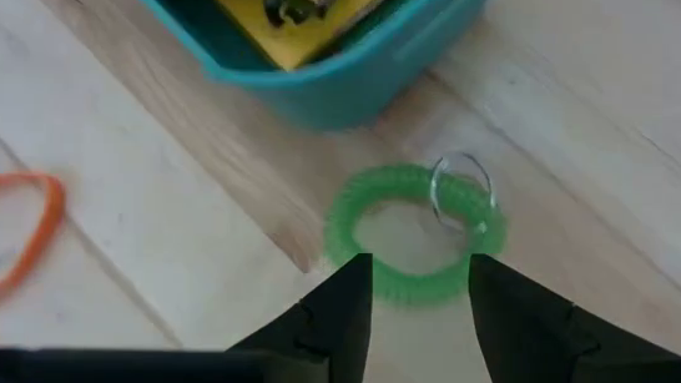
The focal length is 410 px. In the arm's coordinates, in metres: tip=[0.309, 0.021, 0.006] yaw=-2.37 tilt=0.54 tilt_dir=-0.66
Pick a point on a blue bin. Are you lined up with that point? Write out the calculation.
Blue bin: pixel (328, 96)
Where the gripper would land: (422, 271)
Error right in the picture ~ -0.022 m
Error up in the picture ~ 0.040 m
Picture right, in the arm's axes = (cos(yaw), sin(yaw)) = (cos(-2.37), sin(-2.37)) = (-0.717, -0.697)
Picture up, in the arm's axes = (-sin(yaw), cos(yaw)) = (0.697, -0.717)
Move = error right * picture right + error up * picture up = -0.022 * (-0.717, -0.697) + 0.040 * (0.697, -0.717) = (0.044, -0.013) m
Goal = tip + move = (0.309, 0.021) + (0.044, -0.013) = (0.353, 0.008) m
Length of the move = sqrt(0.044**2 + (-0.013)**2) = 0.046 m
Lined up (within 0.02 m)? 0.046 >= 0.02, so no
